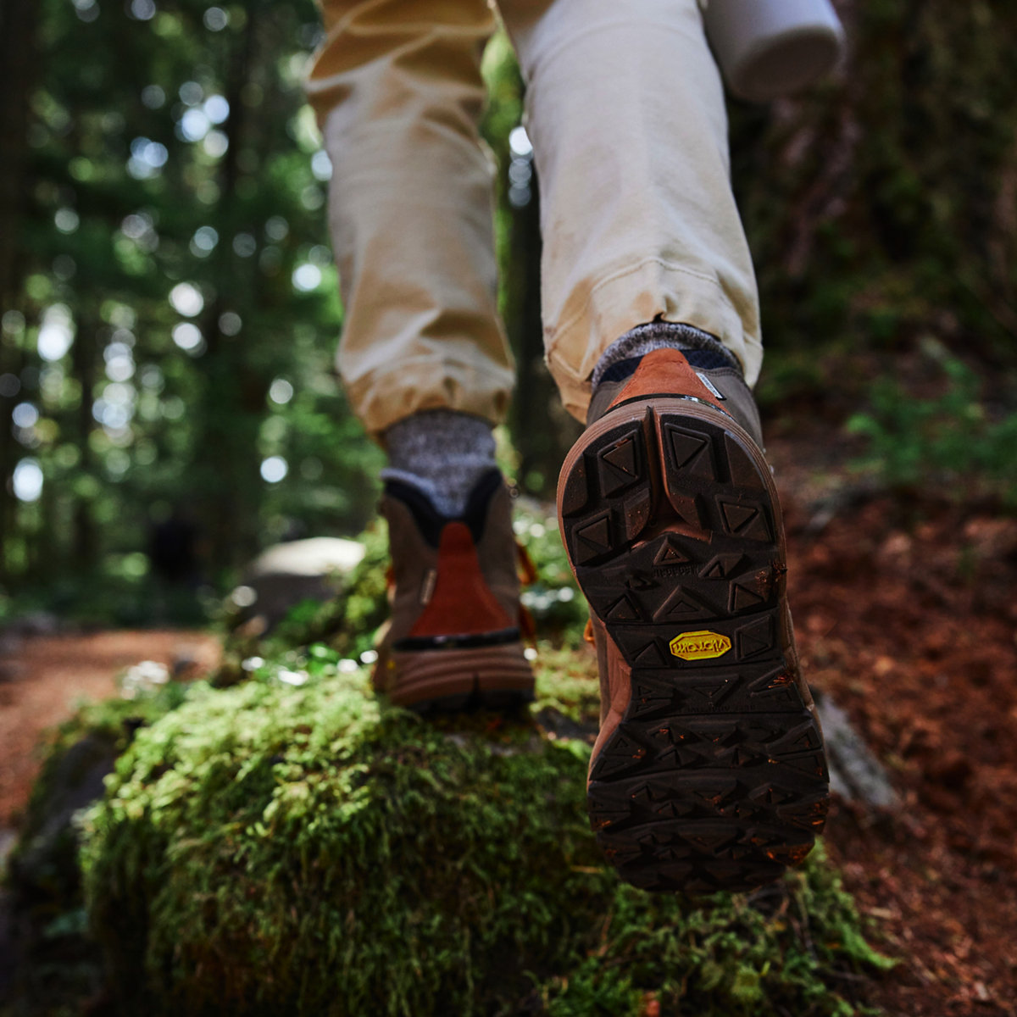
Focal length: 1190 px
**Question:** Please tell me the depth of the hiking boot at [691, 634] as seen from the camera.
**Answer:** Looks like 65.1 cm.

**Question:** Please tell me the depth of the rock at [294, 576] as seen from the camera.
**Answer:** Looks like 217.7 cm.

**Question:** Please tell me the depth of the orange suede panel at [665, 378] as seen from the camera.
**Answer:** Looks like 64.4 cm.

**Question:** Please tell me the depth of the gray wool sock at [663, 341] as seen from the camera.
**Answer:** Looks like 67.9 cm.

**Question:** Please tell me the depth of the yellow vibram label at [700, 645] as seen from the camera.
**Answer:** Looks like 65.0 cm.

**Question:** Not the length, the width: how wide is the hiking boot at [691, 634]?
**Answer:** Something like 10.6 cm.

